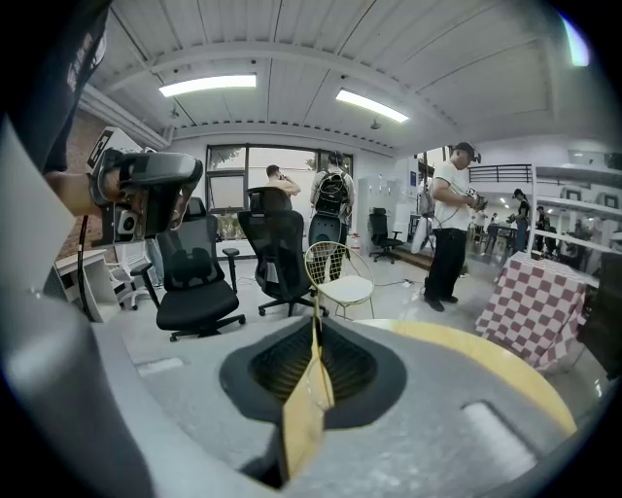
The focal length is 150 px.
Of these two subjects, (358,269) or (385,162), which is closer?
(358,269)

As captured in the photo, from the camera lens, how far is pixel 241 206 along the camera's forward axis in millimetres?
3187

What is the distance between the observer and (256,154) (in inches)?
117.09

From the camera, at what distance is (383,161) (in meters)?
3.675

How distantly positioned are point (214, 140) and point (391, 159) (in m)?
4.678

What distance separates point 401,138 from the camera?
9.348 feet

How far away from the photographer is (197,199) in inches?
40.70

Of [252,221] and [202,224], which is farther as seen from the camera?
[202,224]

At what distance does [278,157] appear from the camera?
3.136 meters

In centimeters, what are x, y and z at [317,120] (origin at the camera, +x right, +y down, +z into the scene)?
(7.6, -260.0, 251.1)

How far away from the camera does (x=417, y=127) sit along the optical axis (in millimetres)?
2245

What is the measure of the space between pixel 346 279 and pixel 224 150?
375.5 cm

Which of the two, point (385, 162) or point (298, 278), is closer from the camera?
point (298, 278)

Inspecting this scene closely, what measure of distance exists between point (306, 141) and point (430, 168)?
5129 mm

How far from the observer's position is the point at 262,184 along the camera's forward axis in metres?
3.183

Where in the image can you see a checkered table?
[535, 293]

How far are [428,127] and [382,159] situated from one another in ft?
5.205

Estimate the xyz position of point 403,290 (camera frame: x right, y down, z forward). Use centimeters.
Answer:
(124.8, 61.7, 181.5)
